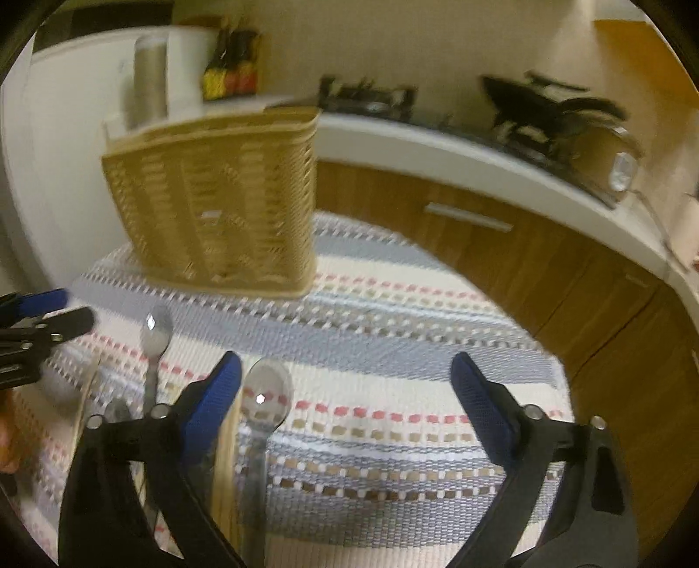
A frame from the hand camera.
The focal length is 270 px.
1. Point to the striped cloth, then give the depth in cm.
column 393, row 350, 20.1 centimeters
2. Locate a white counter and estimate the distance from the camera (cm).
column 481, row 153, 30.7 centimeters
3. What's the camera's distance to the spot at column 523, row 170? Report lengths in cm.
It's 30.2 centimeters away.
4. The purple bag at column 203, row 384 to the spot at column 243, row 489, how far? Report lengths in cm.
I don't see any purple bag in this image.
